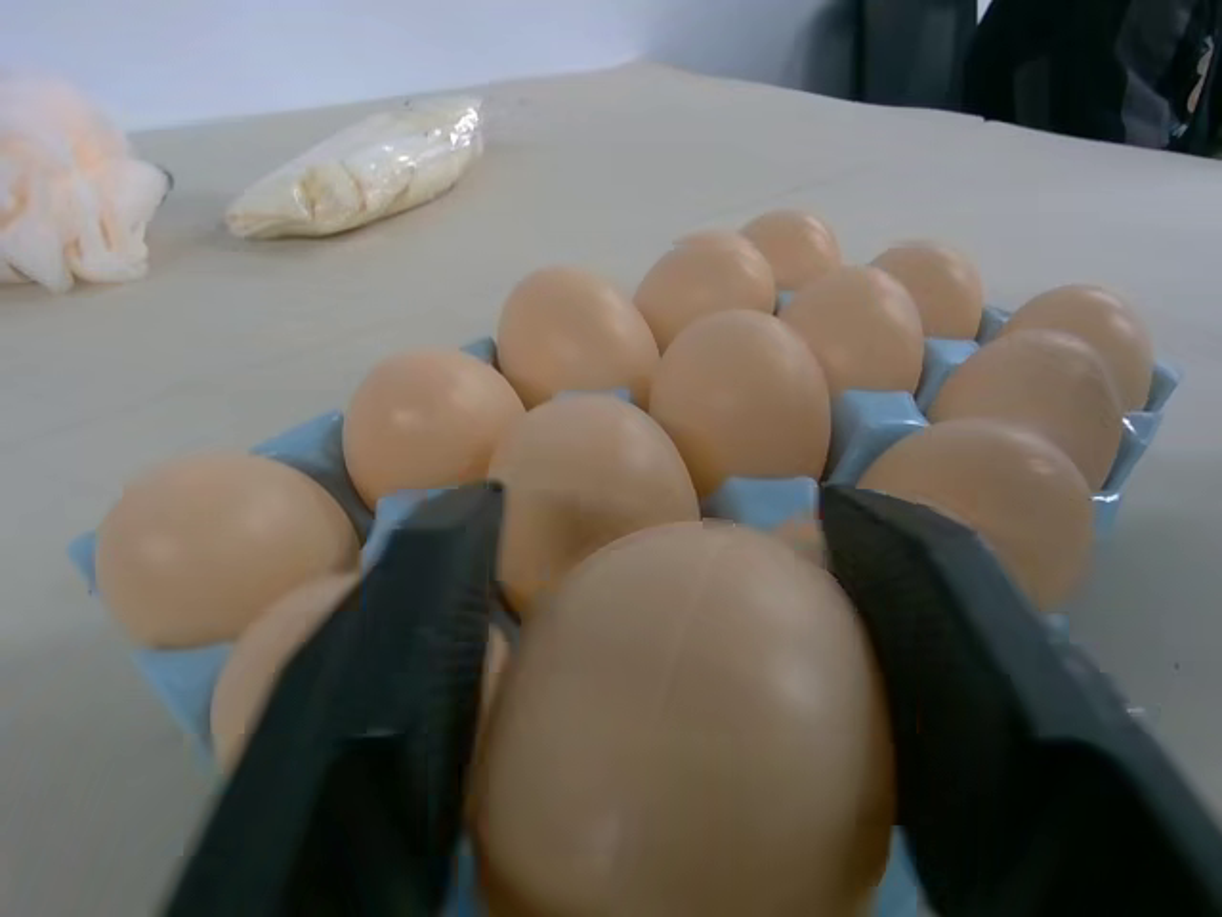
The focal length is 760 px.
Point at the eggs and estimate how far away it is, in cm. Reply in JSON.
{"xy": [690, 726], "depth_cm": 6.7}
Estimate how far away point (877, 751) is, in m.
0.072
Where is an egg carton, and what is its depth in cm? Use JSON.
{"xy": [869, 426], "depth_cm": 16.5}
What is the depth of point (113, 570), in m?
0.119
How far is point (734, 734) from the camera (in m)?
0.067
